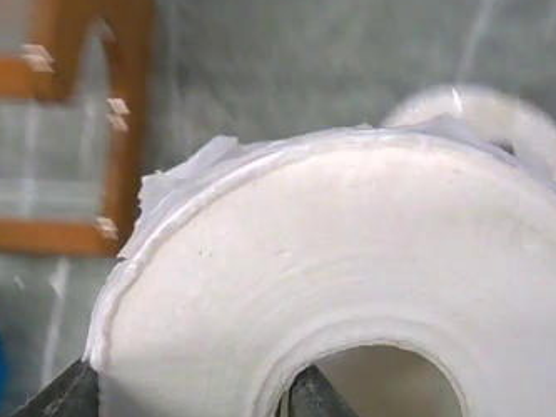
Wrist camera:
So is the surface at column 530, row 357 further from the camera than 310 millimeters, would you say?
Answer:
no
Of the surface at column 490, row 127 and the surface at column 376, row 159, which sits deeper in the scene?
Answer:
The surface at column 490, row 127 is further away.
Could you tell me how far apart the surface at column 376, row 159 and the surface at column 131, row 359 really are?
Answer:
Best guess: 55 millimeters.
